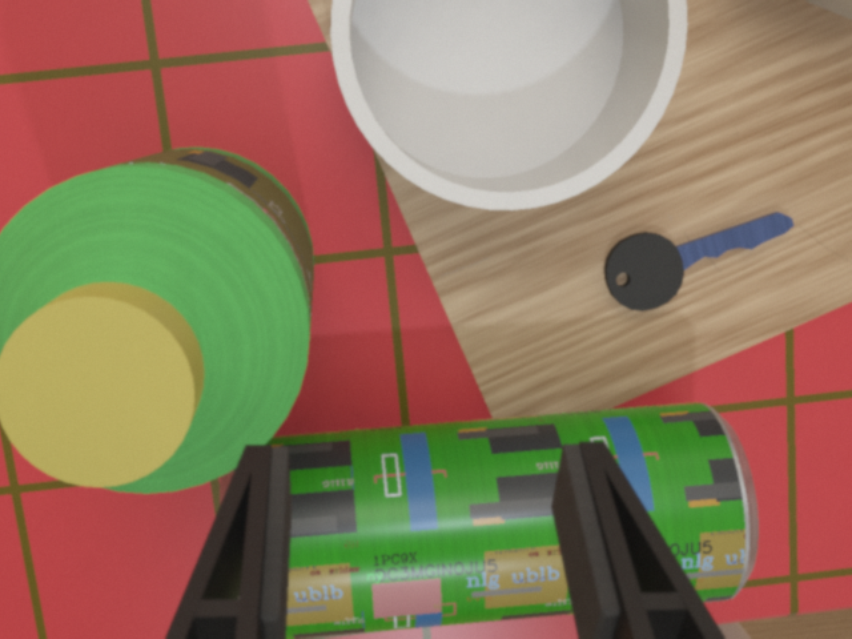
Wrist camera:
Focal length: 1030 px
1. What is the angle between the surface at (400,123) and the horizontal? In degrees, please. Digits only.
0
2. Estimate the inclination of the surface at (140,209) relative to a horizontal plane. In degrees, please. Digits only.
54
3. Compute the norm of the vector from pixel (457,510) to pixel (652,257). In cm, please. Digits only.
9
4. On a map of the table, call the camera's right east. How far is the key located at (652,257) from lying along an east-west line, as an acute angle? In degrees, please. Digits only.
9
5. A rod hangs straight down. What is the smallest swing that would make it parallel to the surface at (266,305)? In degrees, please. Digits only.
36
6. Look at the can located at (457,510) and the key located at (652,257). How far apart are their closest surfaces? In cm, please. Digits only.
3
